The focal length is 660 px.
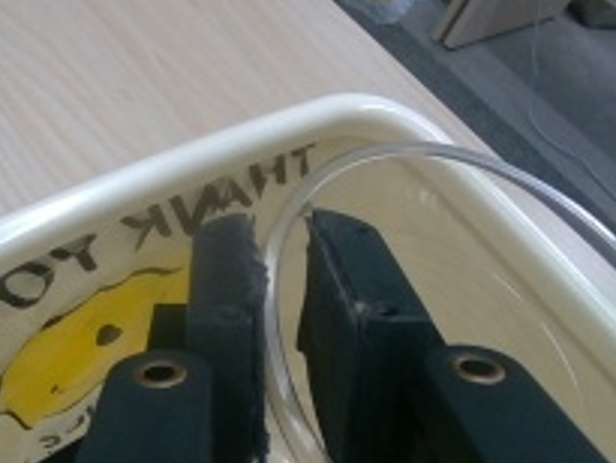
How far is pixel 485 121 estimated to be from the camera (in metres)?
1.56

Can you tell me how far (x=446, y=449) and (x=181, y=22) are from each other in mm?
391

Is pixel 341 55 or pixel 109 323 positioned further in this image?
pixel 341 55

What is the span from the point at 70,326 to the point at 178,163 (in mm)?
56

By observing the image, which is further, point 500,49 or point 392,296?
point 500,49

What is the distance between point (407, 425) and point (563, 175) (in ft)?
5.17

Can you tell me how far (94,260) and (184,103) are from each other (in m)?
0.23

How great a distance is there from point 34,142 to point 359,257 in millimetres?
270

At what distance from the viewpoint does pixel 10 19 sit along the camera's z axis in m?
0.36

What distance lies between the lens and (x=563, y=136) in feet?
5.37

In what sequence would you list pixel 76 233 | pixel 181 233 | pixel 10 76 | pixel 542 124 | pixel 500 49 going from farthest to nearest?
1. pixel 500 49
2. pixel 542 124
3. pixel 10 76
4. pixel 181 233
5. pixel 76 233

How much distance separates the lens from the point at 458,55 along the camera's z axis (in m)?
1.69

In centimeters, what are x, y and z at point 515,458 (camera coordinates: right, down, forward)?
(1.8, 2.0, 5.9)

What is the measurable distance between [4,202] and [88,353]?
0.466 feet

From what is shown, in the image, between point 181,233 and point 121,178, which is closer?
point 121,178

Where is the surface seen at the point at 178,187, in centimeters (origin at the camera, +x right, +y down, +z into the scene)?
(-3.1, -1.0, 15.3)

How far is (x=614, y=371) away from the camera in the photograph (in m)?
0.17

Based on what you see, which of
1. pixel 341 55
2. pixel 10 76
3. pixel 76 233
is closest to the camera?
pixel 76 233

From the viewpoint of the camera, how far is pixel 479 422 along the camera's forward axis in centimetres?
6.4

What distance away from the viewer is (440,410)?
6.8 centimetres

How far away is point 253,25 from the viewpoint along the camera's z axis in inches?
17.13

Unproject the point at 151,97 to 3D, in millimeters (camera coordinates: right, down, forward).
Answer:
(-89, -76, 363)

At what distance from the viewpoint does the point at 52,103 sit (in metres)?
0.33
